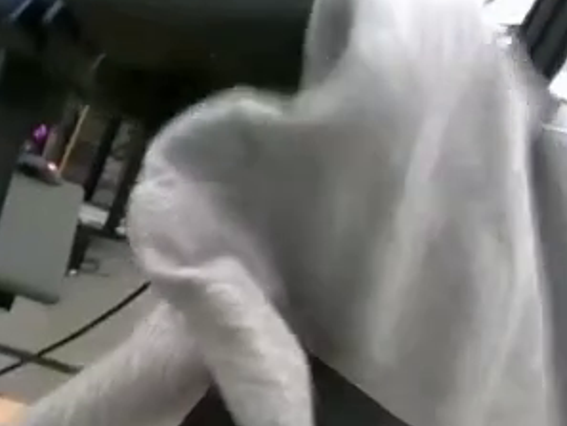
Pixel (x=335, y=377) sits 9 centimeters from the camera.
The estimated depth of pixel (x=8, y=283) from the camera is 81 centimeters.
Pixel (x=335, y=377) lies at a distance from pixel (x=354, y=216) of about 3 centimeters.
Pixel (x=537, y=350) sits 12 centimeters from the camera.
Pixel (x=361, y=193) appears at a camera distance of 10 centimeters.
